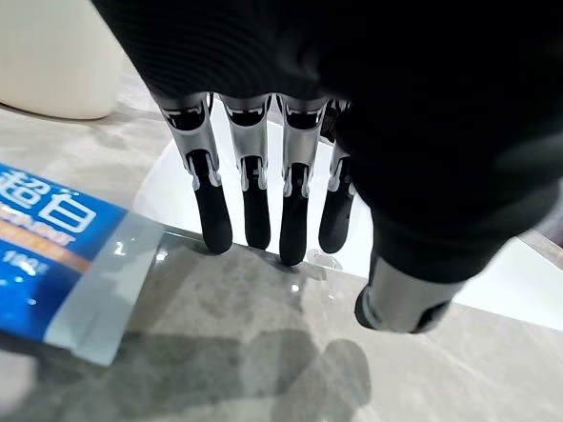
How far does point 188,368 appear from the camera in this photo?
0.120m

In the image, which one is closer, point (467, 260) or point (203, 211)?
point (467, 260)

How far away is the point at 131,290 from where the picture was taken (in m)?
0.118

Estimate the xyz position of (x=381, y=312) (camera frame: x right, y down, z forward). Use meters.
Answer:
(0.030, 0.031, 0.089)

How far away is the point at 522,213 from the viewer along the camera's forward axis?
0.170 feet

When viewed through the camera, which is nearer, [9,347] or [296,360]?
[9,347]

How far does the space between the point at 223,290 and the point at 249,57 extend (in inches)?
4.43

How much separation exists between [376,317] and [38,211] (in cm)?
12.6

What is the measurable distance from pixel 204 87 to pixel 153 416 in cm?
11.3

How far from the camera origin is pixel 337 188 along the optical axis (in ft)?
0.450

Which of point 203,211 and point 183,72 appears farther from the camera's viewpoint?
point 203,211

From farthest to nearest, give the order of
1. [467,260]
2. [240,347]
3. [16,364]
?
[240,347]
[16,364]
[467,260]

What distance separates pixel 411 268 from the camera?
0.225 ft

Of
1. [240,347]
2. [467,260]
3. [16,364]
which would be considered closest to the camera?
[467,260]

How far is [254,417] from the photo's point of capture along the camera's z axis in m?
0.117

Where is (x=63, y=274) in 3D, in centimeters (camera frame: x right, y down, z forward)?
(-7.8, 2.3, 10.5)

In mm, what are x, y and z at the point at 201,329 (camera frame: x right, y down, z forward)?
(-37, 54, 133)

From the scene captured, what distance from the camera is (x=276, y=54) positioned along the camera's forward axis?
0.064 m

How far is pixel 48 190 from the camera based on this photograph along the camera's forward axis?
11.6 cm

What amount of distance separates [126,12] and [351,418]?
6.51 inches

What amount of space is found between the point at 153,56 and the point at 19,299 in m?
0.091

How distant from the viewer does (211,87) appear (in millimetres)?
83

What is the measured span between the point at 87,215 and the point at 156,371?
6.7cm
